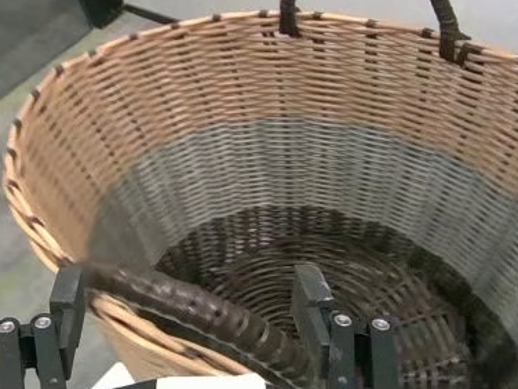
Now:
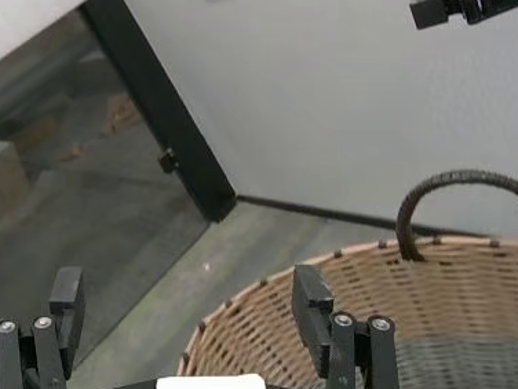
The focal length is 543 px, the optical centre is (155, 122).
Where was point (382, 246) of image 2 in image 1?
[262, 15]
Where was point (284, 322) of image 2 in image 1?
[147, 80]
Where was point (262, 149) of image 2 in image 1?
out of view
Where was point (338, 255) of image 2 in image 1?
[215, 20]
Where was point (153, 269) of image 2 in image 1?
[27, 64]
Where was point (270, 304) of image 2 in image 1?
[137, 59]
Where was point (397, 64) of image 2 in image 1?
out of view
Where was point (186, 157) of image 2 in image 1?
out of view
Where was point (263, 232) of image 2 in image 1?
hidden
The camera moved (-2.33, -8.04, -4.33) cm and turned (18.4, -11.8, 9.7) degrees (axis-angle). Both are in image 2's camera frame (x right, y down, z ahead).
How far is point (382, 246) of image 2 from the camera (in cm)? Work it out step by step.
In image 1: (262, 15)
Lens distortion: small
Corrected for the turn = (262, 15) rotated by (-18.4, 11.8, -9.7) degrees = (376, 163)
Parallax in y = 163 - 246 = -83 px
Pixels from centre = 163 - 122 = 41 px
Depth = (focal length * move down - pixels from centre * move ahead) / parallax = (543 * (-8.04) - 41 * (-4.33)) / (-83) = (-4365.72 - (-177.53)) / (-83) = -4188.19 / (-83) = 50.5 cm
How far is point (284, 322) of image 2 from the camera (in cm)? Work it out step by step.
In image 1: (147, 80)
Lens distortion: small
Corrected for the turn = (147, 80) rotated by (-18.4, 11.8, -9.7) degrees = (270, 250)
Parallax in y = 250 - 322 = -72 px
Pixels from centre = 250 - 122 = 128 px
Depth = (focal length * move down - pixels from centre * move ahead) / parallax = (543 * (-8.04) - 128 * (-4.33)) / (-72) = (-4365.72 - (-554.24)) / (-72) = -3811.48 / (-72) = 52.9 cm
